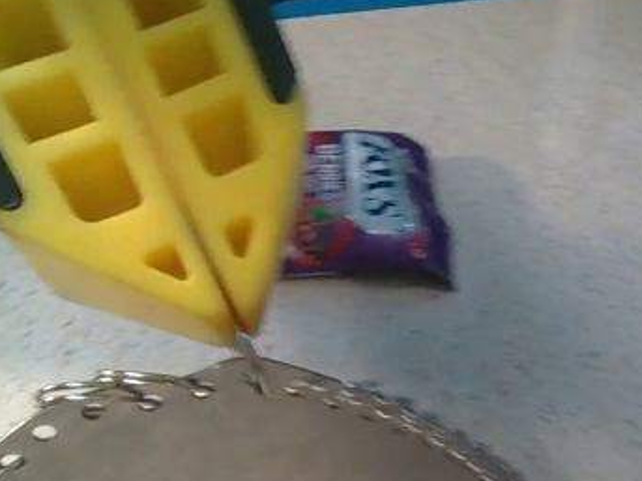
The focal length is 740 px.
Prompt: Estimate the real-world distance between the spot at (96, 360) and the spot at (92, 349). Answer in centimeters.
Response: 0.8 centimeters

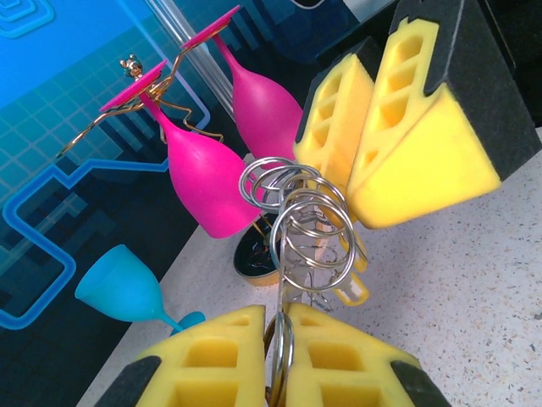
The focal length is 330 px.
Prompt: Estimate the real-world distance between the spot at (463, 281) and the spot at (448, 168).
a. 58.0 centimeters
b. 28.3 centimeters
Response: b

